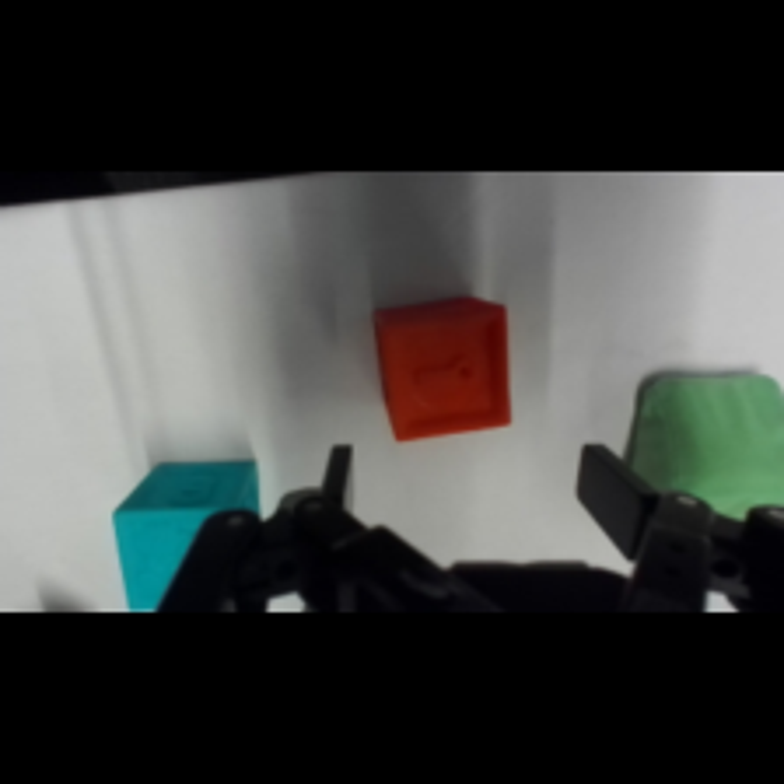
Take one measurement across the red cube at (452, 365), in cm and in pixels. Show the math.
True span ≈ 5.5 cm
Endpoints: (384, 376), (506, 358)
Span in pixels = √((506 - 384)² + (376 - 358)²) = 123 px
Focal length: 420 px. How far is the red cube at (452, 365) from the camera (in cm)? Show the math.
Depth = focal length × true span / span in pixels = 420 × 5.5 / 123 = 18.8 cm
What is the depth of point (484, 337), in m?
0.187
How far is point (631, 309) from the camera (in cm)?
24.2
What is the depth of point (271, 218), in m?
0.213
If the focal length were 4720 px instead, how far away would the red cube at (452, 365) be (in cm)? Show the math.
Depth = focal length × true span / span in pixels = 4720 × 5.5 / 123 = 211.1 cm
